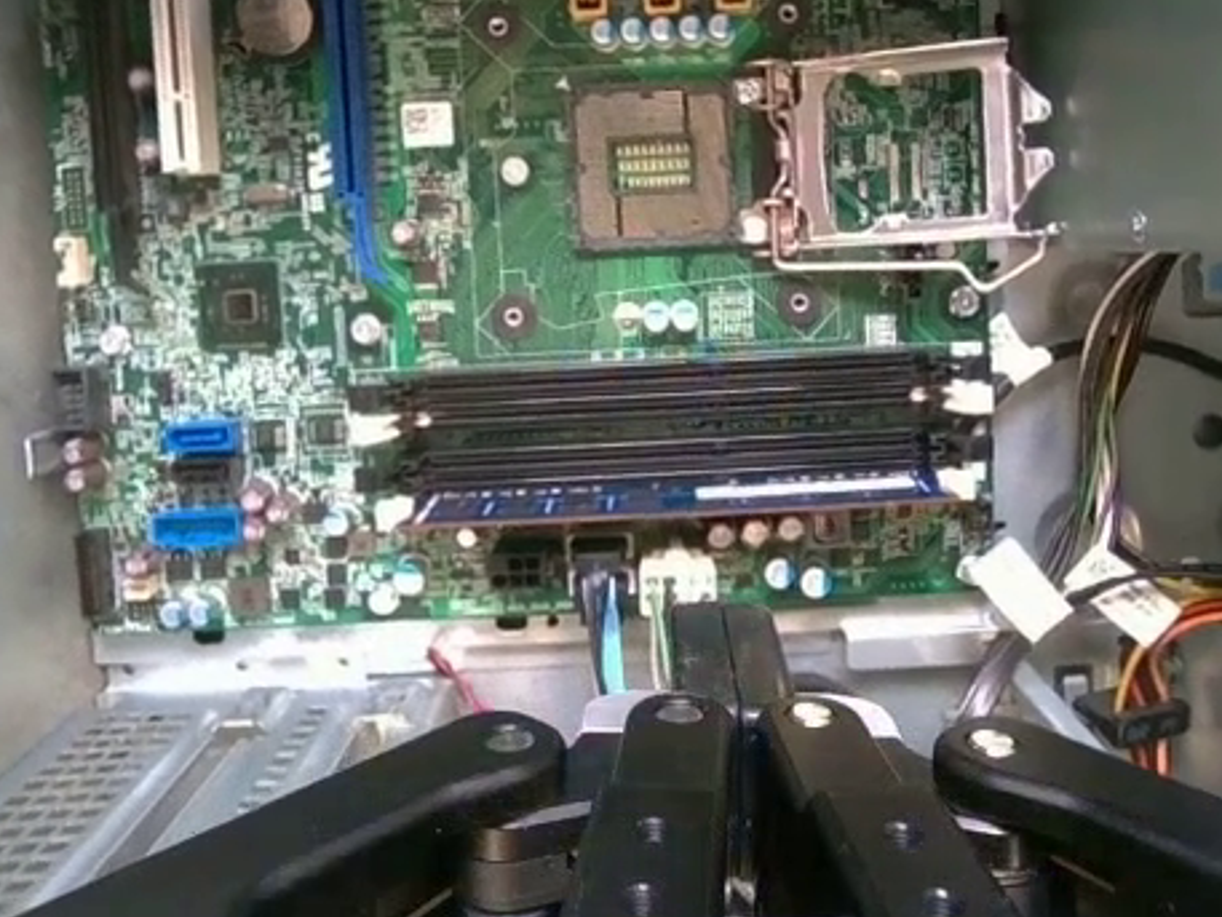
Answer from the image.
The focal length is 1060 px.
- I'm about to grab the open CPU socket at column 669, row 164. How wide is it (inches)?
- roughly 1.6 in
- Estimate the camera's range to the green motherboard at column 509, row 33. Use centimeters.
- roughly 27.4 cm
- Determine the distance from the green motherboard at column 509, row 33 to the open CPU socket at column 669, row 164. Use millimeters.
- roughly 54 mm
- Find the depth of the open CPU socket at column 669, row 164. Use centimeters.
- roughly 27.5 cm
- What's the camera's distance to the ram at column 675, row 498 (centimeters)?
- roughly 26.4 cm
